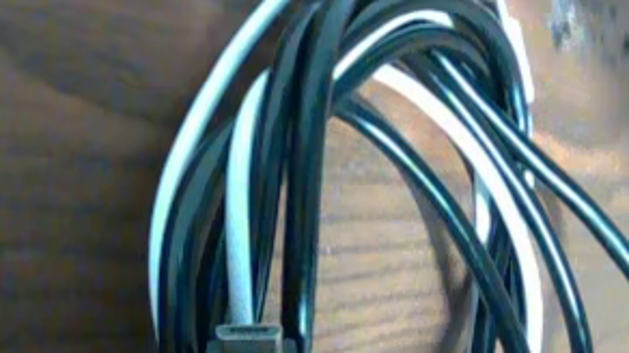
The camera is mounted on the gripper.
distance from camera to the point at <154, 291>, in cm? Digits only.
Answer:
9.6
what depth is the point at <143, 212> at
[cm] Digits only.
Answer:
9.9
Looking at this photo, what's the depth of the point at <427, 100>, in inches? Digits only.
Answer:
5.1
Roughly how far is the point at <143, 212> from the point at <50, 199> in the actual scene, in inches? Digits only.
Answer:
0.6
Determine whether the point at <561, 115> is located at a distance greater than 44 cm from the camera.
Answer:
No.
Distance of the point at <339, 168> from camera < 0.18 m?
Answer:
Yes.
